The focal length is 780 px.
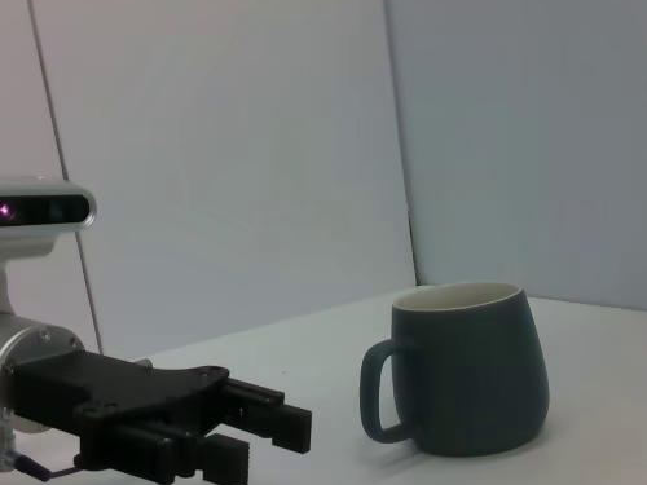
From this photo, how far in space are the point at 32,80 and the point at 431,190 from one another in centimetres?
46.2

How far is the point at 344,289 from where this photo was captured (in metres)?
0.968

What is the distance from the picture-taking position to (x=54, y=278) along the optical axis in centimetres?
80.6

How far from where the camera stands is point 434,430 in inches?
18.18

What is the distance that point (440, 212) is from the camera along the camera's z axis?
954 millimetres

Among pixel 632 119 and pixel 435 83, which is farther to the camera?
pixel 435 83

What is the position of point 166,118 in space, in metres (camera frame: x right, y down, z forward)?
(-0.168, -0.133, 0.848)

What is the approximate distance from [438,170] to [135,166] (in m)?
0.353

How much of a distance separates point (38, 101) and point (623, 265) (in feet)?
1.924

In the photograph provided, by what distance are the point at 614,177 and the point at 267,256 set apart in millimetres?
392

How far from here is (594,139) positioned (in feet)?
2.409

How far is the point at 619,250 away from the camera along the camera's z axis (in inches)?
28.83

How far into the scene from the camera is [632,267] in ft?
2.375

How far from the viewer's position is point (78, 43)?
0.802m

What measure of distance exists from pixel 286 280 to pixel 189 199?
0.497 feet

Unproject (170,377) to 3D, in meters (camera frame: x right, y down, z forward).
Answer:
(-0.079, 0.069, 0.404)

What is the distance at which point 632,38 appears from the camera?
2.232 ft

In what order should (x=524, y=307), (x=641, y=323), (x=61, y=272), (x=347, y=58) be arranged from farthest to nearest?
(x=347, y=58) > (x=61, y=272) > (x=641, y=323) > (x=524, y=307)

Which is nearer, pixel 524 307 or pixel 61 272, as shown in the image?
pixel 524 307

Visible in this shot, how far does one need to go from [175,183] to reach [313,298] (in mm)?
219

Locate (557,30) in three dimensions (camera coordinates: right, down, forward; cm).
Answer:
(22.1, -20.1, 74.8)

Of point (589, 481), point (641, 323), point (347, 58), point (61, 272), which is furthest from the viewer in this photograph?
point (347, 58)

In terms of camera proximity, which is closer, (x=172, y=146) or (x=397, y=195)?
(x=172, y=146)
